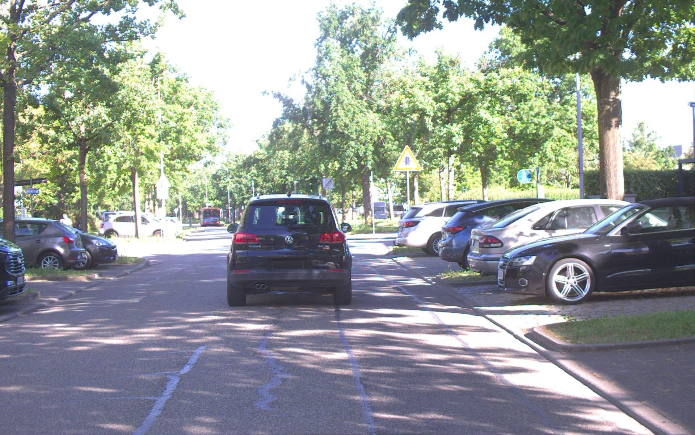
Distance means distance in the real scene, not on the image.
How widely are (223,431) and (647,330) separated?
592cm

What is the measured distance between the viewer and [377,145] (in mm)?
61628

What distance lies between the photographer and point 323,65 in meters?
63.4

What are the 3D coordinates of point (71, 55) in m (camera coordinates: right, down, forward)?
(-7.23, -4.14, 32.80)

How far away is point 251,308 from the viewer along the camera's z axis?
17.8m

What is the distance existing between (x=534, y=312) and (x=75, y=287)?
11.9 metres

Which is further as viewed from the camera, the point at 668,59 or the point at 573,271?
the point at 668,59

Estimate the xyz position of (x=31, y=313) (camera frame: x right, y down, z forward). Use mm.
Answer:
(-5025, 1588, 19878)

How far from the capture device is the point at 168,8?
30.6 m

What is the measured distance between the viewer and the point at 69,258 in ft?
102

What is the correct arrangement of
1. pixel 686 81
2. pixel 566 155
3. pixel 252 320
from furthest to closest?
pixel 566 155 → pixel 686 81 → pixel 252 320

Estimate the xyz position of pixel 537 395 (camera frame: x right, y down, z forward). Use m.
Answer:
(1.54, 1.45, 9.92)

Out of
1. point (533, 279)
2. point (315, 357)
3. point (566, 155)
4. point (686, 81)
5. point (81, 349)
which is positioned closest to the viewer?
point (315, 357)

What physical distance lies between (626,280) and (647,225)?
80 centimetres

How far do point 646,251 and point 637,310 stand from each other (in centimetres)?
136

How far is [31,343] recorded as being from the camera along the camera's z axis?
14931 millimetres

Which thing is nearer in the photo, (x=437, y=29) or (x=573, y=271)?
(x=573, y=271)

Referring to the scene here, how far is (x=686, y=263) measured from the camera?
1708 centimetres

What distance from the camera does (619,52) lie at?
21.3 metres

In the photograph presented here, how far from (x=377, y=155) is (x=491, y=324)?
4778cm

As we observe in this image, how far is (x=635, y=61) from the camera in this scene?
78.1 feet

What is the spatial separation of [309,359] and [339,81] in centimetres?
5130
